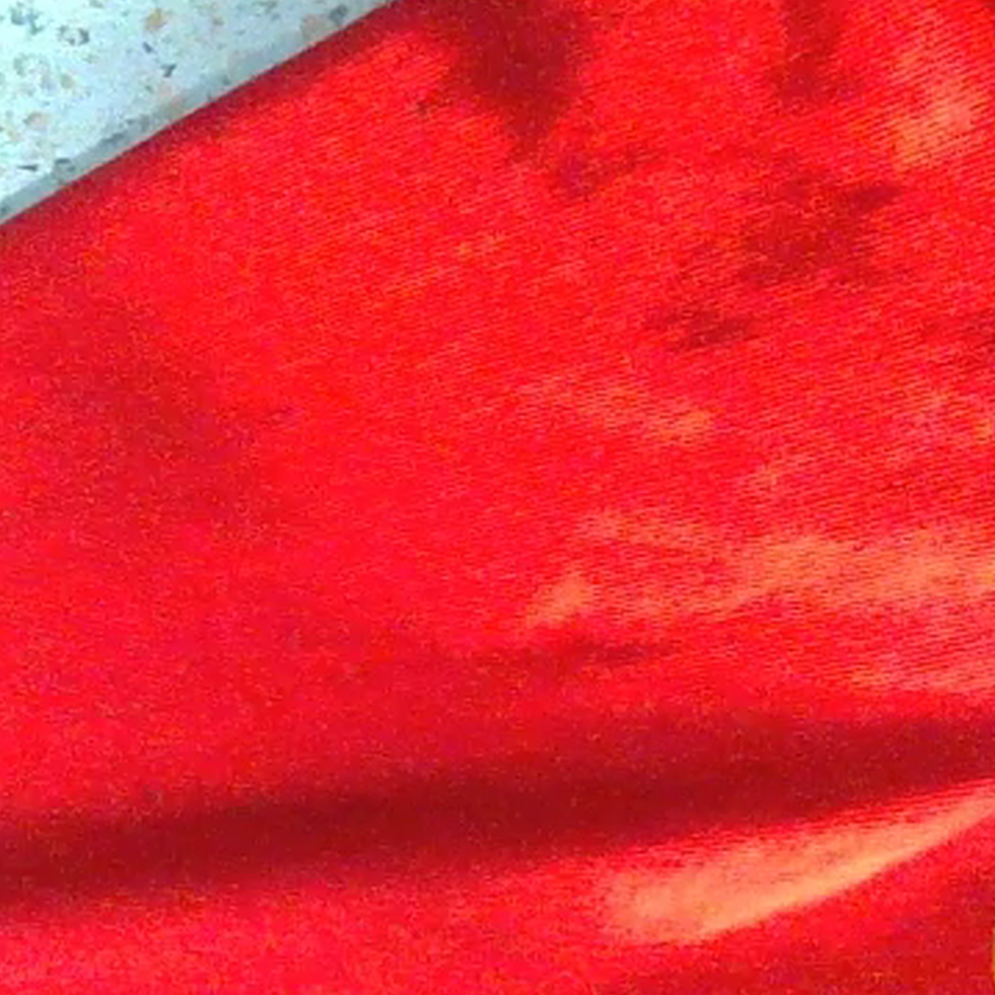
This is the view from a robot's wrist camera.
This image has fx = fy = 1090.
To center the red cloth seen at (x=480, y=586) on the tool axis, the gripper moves 0 millimeters right and 5 millimeters up.
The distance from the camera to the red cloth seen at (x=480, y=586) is 132 millimeters.
